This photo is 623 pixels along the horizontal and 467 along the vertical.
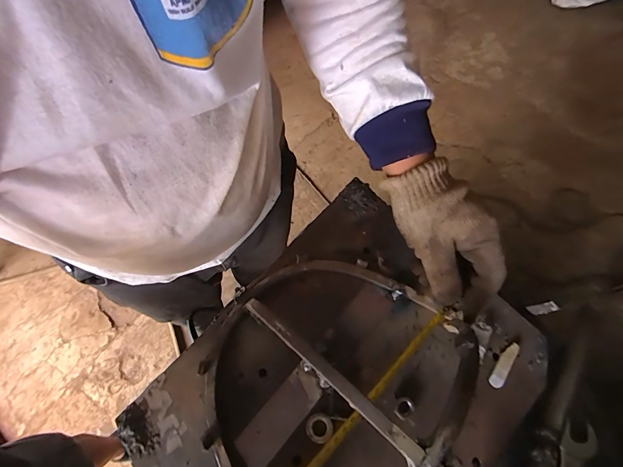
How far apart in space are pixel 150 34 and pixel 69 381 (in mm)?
1259

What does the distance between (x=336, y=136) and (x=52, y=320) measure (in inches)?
49.32

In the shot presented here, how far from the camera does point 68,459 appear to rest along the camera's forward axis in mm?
576

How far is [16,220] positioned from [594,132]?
1.74 meters

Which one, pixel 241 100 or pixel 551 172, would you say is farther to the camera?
pixel 551 172

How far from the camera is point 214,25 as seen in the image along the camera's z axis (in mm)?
178

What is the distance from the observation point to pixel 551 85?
1.39m

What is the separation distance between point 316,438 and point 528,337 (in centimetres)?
23.1

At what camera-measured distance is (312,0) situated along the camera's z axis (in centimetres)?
28.4

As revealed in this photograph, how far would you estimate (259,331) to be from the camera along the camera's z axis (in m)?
0.34

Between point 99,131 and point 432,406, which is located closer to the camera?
point 99,131

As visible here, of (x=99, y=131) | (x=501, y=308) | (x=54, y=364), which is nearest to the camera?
(x=99, y=131)

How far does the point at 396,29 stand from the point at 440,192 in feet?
0.47

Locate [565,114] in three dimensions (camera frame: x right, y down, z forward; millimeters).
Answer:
(1037, -486, 1346)

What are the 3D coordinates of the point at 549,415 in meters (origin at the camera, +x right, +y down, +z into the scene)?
(0.213, 0.163, 0.295)

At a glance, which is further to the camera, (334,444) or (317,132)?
(317,132)

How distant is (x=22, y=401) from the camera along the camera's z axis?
103.1 cm

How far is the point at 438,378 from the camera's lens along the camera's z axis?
0.32 m

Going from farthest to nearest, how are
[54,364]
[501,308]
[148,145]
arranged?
[54,364], [501,308], [148,145]

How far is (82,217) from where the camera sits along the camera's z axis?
233 millimetres

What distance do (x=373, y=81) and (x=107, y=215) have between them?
0.23 meters

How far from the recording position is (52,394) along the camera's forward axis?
3.390 ft

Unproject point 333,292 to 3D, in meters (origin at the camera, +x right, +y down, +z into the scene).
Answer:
(0.024, 0.065, 0.362)
